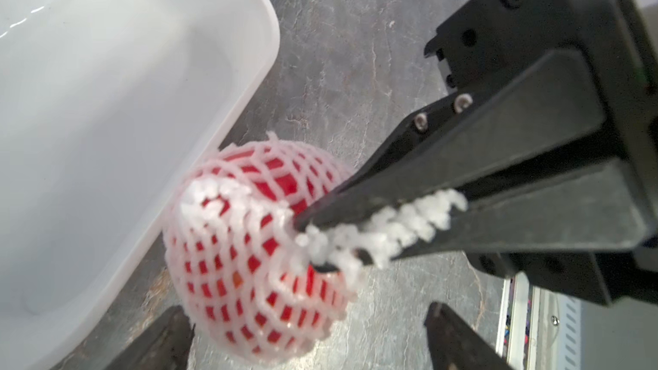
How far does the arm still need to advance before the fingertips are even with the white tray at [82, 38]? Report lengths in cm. 15 cm.
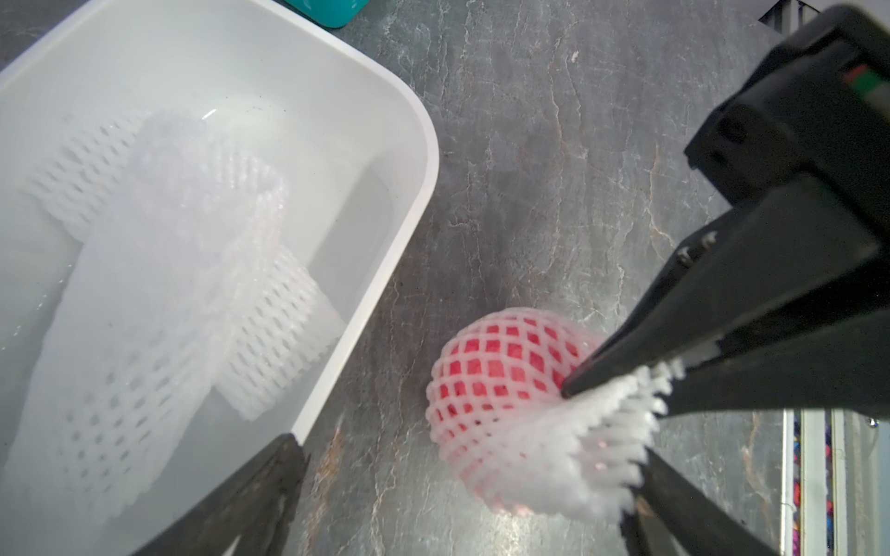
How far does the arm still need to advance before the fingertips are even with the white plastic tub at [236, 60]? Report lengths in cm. 14 cm.
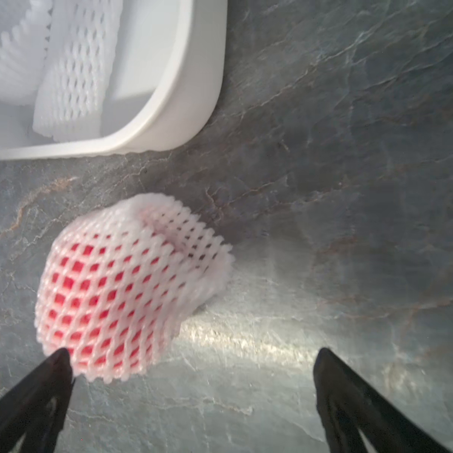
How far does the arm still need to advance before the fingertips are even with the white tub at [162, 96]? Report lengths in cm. 5 cm.
